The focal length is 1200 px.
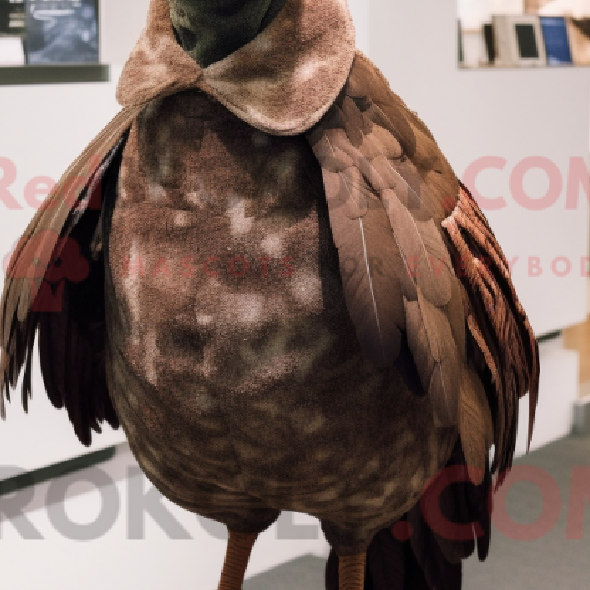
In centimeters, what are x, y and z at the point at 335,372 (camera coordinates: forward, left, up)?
(118, -4, -7)

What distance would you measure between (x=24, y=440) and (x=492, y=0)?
2987 mm

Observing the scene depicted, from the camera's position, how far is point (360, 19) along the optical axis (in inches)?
107

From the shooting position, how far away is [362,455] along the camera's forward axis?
1.22 m

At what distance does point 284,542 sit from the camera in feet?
9.92

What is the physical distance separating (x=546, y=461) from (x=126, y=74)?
284 cm

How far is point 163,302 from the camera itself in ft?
3.85

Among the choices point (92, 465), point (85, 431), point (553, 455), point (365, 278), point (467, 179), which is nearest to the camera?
point (365, 278)

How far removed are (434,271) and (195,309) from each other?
239 millimetres

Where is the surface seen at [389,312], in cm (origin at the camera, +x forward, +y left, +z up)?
(112, -9, -2)

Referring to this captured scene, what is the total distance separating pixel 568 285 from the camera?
378 cm

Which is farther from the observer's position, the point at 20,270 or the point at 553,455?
the point at 553,455

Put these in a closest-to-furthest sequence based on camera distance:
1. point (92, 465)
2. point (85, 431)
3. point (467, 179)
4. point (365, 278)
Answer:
point (365, 278) < point (85, 431) < point (92, 465) < point (467, 179)

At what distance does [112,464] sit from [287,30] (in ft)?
5.48

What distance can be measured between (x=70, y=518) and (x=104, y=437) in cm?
18

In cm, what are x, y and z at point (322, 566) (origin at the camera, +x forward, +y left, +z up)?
(302, -7, -67)

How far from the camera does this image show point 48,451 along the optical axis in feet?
8.03

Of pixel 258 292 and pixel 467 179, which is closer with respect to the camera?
pixel 258 292

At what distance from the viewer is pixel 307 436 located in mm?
1193

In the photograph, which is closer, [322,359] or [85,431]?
[322,359]

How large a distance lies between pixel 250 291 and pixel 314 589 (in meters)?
1.86

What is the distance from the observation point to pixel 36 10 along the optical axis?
7.97 feet

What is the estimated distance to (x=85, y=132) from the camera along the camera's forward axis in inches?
95.2
